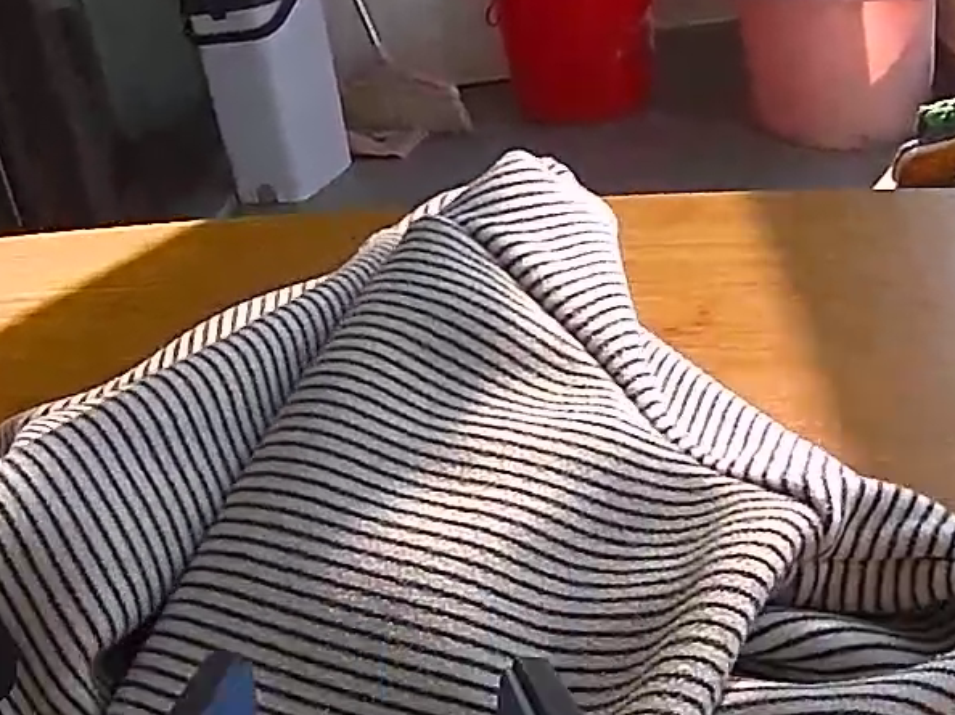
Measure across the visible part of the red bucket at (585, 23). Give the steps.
True span ~ 27.2 cm
Edges: (501, 33), (648, 16)
Span in pixels = sqrt((648 - 501)**2 + (33 - 16)**2) = 148 px
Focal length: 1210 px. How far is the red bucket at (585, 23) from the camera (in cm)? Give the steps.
Depth = focal length * true span / span in pixels = 1210 * 27.2 / 148 = 222.4 cm
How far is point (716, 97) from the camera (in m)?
2.121
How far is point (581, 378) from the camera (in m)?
0.273
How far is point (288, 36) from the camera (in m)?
1.948
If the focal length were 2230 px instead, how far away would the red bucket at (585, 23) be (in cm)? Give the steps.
Depth = focal length * true span / span in pixels = 2230 * 27.2 / 148 = 409.8 cm
